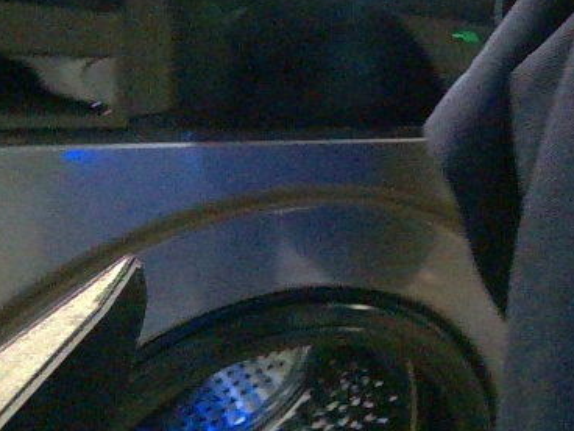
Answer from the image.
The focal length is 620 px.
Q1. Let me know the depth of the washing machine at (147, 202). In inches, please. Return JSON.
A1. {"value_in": 12}

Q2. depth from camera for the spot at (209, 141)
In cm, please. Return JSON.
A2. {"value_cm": 31}

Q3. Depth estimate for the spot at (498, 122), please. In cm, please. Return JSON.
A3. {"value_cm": 20}

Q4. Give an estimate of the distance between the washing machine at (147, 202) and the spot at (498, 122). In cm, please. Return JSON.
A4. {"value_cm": 17}

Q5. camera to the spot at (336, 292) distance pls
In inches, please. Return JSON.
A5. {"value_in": 15}

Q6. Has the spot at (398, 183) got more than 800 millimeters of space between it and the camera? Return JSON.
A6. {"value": false}

